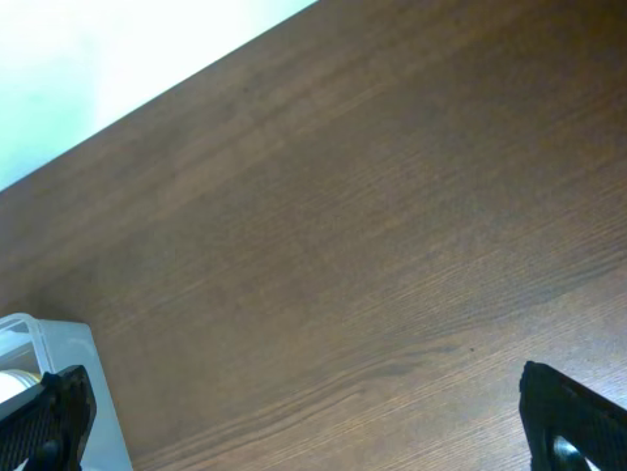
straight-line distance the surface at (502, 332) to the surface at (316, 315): 7.1 in
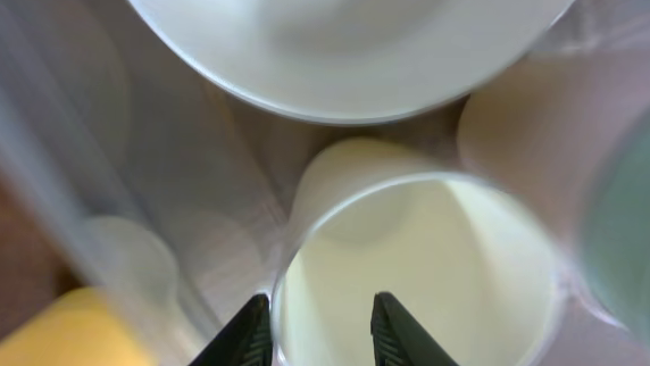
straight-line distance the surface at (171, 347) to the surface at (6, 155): 5.0 in
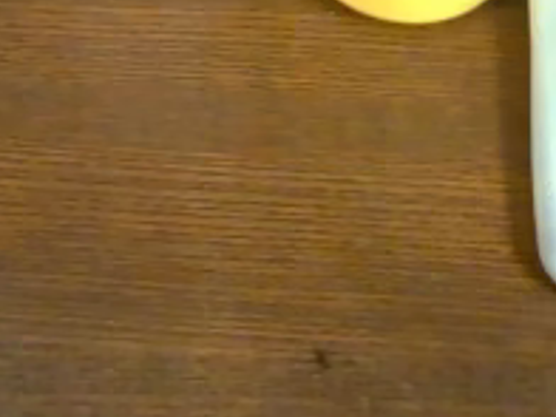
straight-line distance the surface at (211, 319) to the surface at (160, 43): 3.0 in
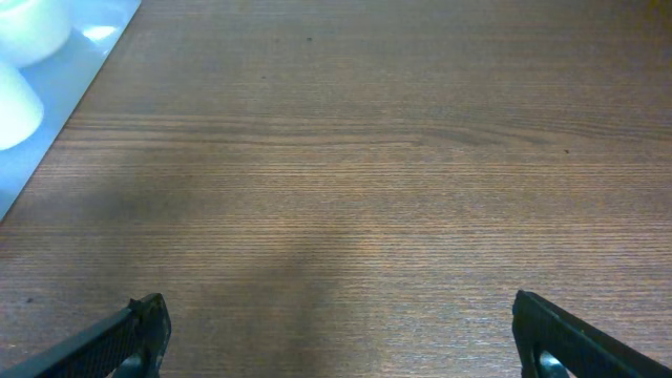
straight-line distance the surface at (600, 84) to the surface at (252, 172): 12.1 in
